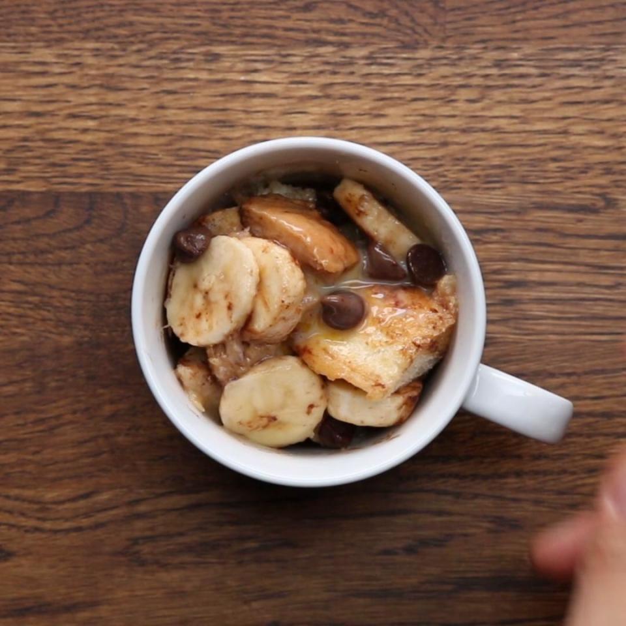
gripper opening for the chocolate chip at (342, 310)	1.1 cm.
grip width for the mug rim	8.9 cm.
the toasted bread piece at (381, 339) span	4.1 cm.
